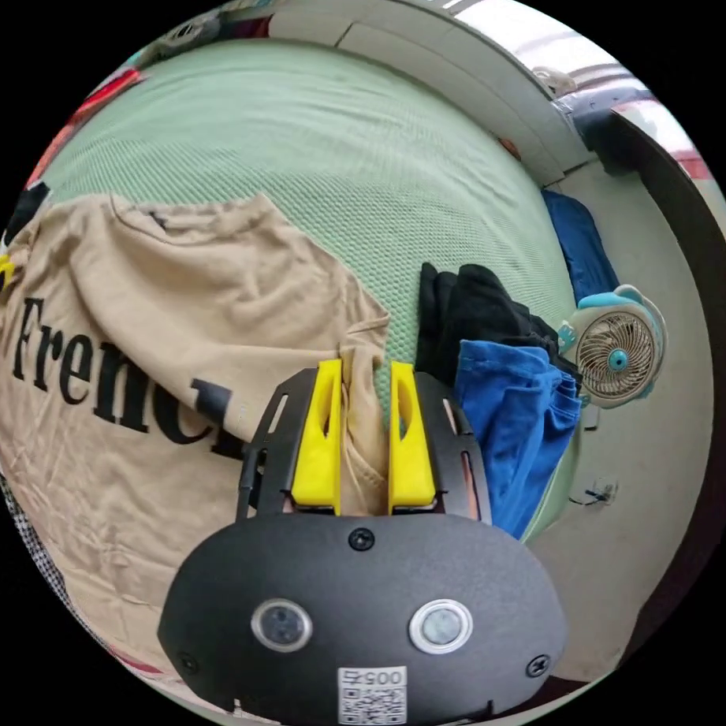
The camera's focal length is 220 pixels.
Prompt: Estimate the camera's range to the point at <437, 306>. No need to be exact. Reply in plain English.
Response: Around 19 centimetres.

Prompt: What's the z-distance of the point at <515, 270> from the camera? No need to be exact. Reply in plain English.
Response: The camera is 33 centimetres from the point at <515, 270>.

Prompt: Find the real distance, not the image one, between the point at <515, 270> and the point at <529, 485>. No need to be exact. Reply in plain English.
Response: It comes to 36 centimetres.

Prompt: Report the depth difference of the point at <534, 477> with respect to the point at <498, 460>. No need to be exact. Reply in plain English.
Response: 8 centimetres.

Prompt: What is the depth value of the point at <529, 485>? No need to be exact. Reply in plain English.
Response: That's 18 centimetres.

Prompt: Looking at this photo, is the point at <297, 190> or the point at <523, 291> farther from where the picture was taken? Reply in plain English.
Response: Probably the point at <523, 291>.

